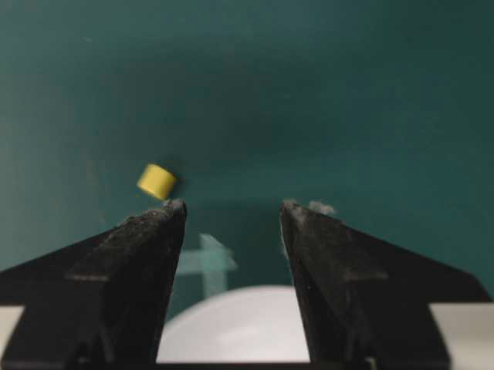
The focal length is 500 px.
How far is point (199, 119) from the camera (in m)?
0.291
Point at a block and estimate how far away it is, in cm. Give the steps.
Position in the image: (157, 181)
Edge pixels: (150, 195), (165, 169)
Apparent size = sqrt((165 - 150)^2 + (195 - 169)^2) = 30 px
Real size: about 1.6 cm
Depth = focal length * real size / apparent size = 500 * 1.6 / 30 = 26.7 cm
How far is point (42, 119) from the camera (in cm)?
28.2
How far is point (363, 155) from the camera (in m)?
0.297
